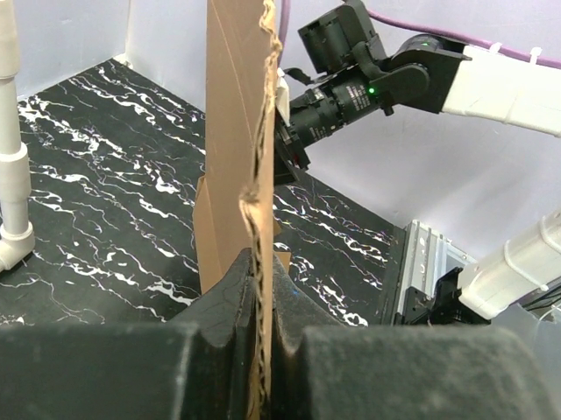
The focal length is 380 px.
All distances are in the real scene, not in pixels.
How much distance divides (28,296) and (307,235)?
43.5 centimetres

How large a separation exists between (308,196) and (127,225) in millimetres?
353

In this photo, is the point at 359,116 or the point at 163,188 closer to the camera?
the point at 359,116

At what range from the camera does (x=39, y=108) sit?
2.062 feet

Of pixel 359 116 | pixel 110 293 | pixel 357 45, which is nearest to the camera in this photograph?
pixel 357 45

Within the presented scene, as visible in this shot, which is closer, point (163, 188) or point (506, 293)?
point (506, 293)

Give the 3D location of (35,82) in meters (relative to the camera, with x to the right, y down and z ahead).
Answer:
(-0.429, -0.224, 0.642)

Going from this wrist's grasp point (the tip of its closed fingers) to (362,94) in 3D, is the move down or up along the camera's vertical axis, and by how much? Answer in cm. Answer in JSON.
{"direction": "up", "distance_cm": 14.4}

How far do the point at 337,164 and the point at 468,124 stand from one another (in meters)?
0.257

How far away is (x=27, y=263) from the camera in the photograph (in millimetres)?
461

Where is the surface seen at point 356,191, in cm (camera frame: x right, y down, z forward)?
(16.1, -4.0, 81.9)

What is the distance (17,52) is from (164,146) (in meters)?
0.402

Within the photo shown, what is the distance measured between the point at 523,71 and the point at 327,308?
0.408m

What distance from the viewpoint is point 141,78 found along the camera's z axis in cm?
79.2

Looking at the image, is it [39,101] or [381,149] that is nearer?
[39,101]

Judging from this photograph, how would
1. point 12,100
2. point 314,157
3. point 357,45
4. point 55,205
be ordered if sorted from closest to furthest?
point 12,100 < point 357,45 < point 55,205 < point 314,157

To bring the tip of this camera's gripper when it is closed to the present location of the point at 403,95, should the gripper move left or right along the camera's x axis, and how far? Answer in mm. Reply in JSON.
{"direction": "right", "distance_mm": 133}

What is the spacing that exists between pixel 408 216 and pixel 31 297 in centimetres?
70.9

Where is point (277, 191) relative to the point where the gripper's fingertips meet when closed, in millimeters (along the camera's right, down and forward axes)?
(2, -56, 587)

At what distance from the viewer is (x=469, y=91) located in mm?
371

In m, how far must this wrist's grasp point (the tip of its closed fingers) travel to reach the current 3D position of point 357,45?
0.314

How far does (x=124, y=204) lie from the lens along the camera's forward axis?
1.888ft

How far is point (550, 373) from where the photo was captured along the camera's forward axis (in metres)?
0.707

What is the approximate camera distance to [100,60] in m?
0.772

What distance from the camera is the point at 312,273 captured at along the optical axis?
640mm

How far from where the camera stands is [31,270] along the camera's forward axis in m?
0.458

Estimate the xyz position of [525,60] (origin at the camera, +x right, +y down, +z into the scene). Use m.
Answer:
(0.240, -0.147, 0.378)
